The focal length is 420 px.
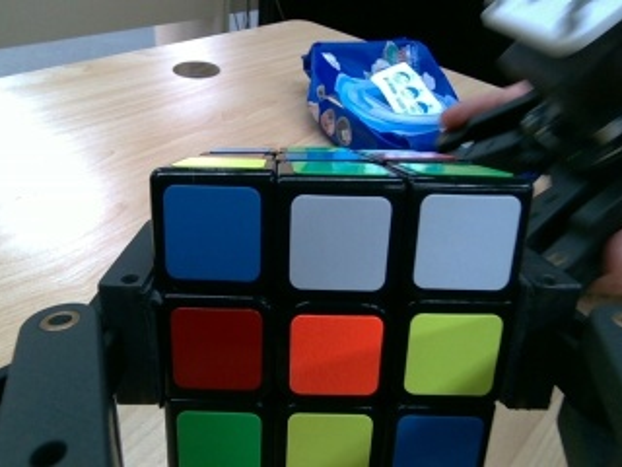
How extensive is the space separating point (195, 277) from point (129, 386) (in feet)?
0.077

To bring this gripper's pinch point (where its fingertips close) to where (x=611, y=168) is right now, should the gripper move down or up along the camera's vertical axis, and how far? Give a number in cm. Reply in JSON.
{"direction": "up", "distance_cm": 2.6}

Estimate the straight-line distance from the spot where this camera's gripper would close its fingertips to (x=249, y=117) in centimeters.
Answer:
27.7

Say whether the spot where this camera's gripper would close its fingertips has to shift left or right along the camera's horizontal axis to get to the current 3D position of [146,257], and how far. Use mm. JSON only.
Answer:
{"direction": "left", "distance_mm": 30}

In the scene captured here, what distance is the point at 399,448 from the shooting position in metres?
0.076

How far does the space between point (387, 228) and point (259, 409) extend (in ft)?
0.125

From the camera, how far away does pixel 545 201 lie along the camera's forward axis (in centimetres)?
17.4

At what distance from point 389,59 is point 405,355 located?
375 mm

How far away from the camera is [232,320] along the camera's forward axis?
0.069m

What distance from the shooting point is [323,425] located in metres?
0.074

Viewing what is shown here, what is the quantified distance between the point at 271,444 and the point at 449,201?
52 mm

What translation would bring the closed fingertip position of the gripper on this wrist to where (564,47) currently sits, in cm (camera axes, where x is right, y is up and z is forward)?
(8.2, 6.2, 3.1)

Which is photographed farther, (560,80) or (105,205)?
(105,205)

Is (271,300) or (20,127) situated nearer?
(271,300)

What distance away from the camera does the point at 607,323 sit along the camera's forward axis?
69 mm

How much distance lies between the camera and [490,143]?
214 millimetres

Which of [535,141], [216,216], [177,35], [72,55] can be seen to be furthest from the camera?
[177,35]

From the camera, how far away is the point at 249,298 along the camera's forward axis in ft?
0.224

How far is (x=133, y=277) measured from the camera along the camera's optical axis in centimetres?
7.0

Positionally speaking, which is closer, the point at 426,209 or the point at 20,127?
the point at 426,209

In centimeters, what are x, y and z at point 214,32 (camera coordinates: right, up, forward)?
(-42.2, 88.0, 180.7)

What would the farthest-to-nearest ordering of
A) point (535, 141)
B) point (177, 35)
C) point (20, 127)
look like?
point (177, 35), point (20, 127), point (535, 141)

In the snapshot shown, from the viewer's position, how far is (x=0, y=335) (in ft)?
0.574

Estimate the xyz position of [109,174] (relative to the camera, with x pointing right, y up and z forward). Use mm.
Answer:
(-138, 41, 276)

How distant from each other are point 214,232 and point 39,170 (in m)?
0.268

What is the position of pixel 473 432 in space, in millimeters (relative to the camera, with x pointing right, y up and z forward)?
(28, -35, 76)

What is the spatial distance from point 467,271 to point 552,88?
12.0 centimetres
